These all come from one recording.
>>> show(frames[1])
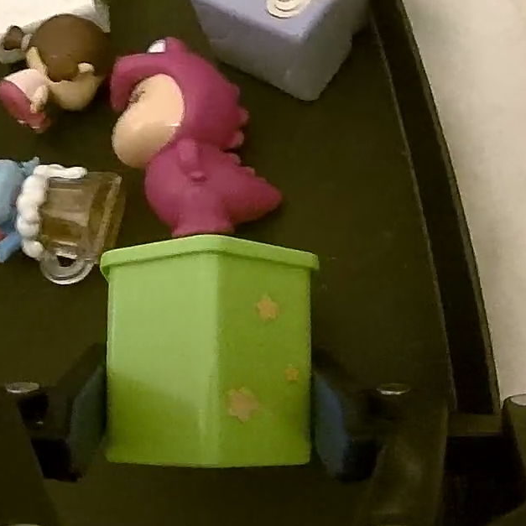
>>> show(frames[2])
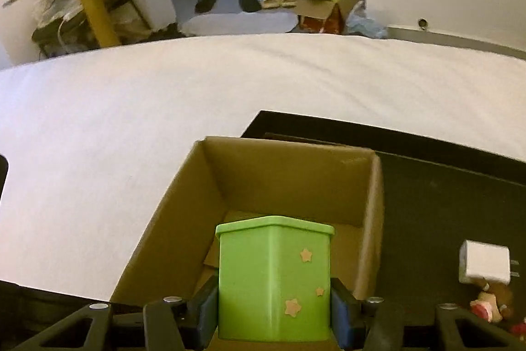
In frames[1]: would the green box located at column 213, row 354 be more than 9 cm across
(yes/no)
No
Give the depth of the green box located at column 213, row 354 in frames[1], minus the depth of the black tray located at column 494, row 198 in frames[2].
-20.8 cm
